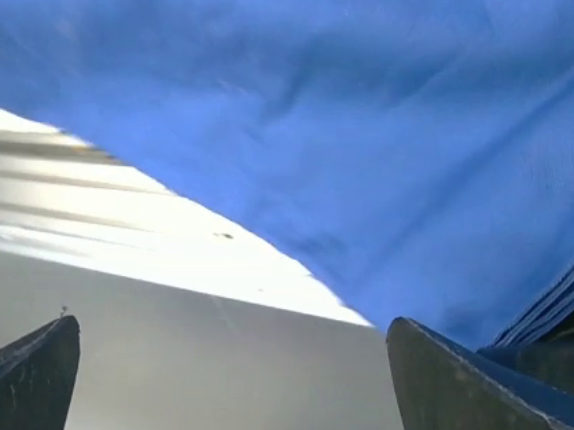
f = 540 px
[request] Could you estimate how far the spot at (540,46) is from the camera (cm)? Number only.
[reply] 22.8
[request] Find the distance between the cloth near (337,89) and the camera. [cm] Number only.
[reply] 27.1
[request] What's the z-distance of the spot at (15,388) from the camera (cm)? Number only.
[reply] 9.9
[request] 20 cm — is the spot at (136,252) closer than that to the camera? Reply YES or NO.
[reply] NO
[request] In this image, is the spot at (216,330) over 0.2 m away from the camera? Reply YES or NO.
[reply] YES
